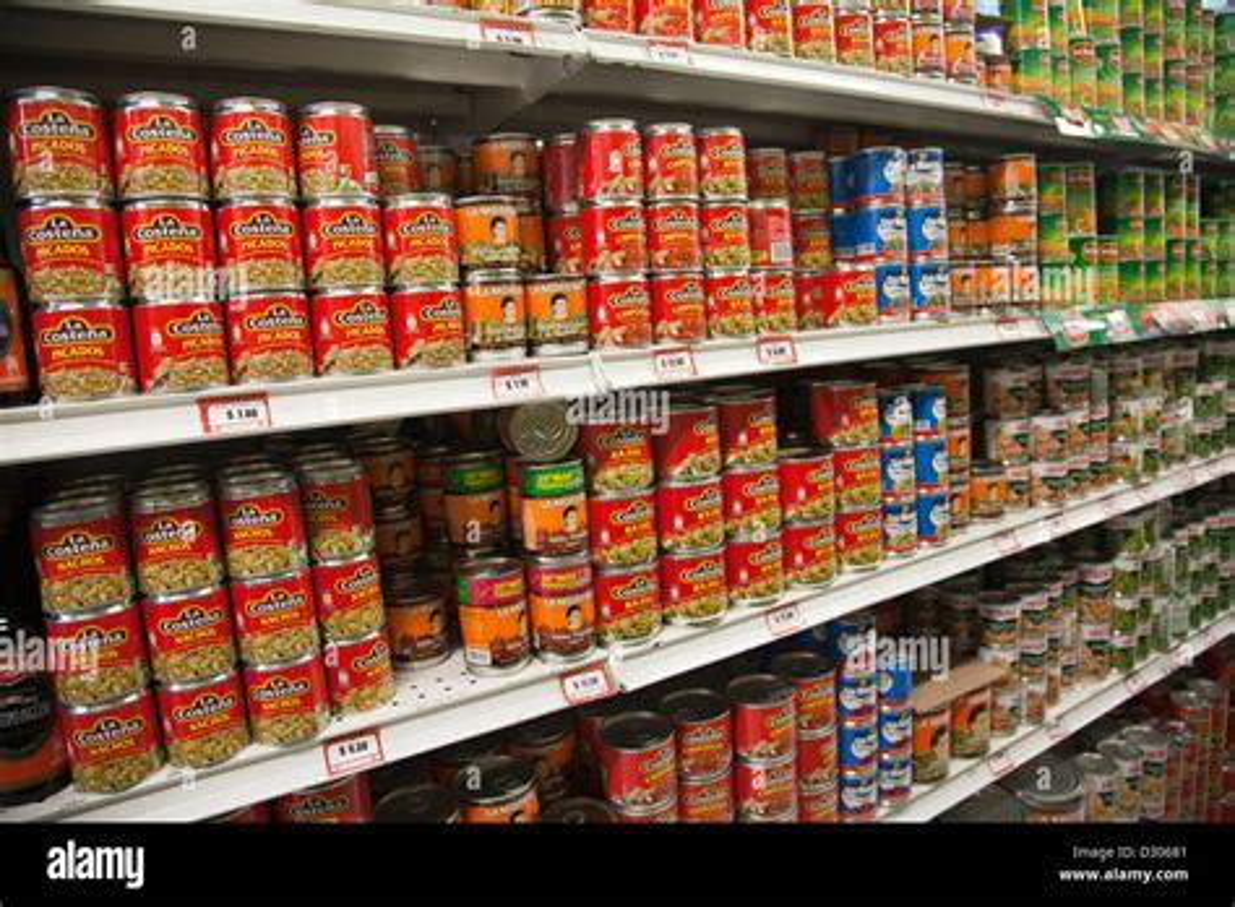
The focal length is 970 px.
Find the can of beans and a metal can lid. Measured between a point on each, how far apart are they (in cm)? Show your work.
Can of beans: at (493, 616), depth ≈ 88.3 cm
Metal can lid: at (418, 806), depth ≈ 89.7 cm
Offset across the image ≈ 19.2 cm
Depth offset = 89.7 - 88.3 = 1.4 cm
Straight-line distance = √(offset across the image² + depth offset²) = √(19.2² + 1.4²) = 19.3 cm
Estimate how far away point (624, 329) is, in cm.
90.3
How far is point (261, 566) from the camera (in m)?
0.76
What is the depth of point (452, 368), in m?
0.81
